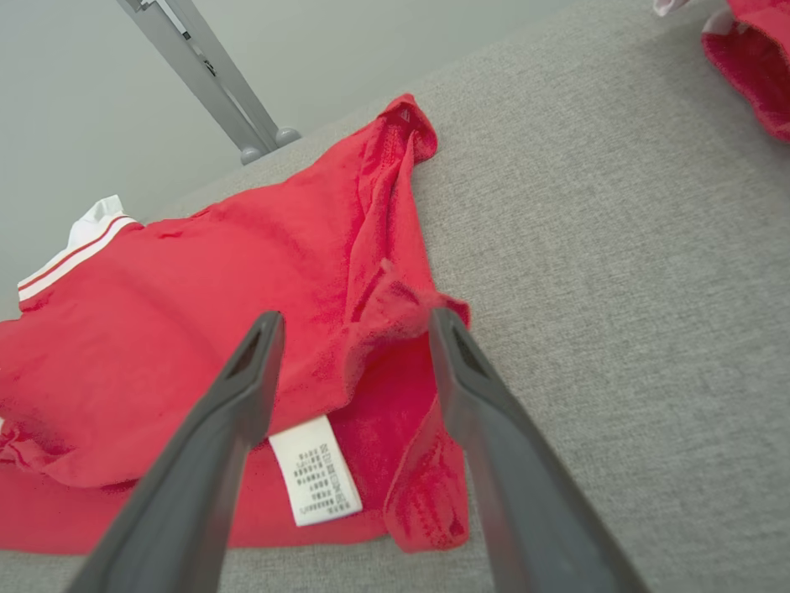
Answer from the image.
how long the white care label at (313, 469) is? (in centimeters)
roughly 3.3 centimeters
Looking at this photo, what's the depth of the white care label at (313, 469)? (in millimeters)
roughly 145 millimeters
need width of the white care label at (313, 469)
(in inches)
roughly 0.9 inches
